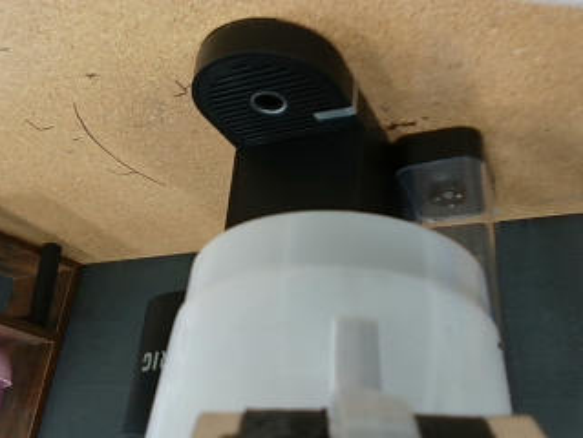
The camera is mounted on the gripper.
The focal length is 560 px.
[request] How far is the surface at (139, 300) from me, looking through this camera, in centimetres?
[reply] around 85.8 cm
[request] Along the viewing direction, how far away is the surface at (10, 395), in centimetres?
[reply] around 86.6 cm
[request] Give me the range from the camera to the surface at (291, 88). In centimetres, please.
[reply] around 40.9 cm
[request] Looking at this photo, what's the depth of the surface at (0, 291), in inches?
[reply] around 38.0 in
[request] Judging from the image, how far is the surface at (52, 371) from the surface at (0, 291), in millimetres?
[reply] around 193 mm
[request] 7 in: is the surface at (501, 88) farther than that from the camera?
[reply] yep
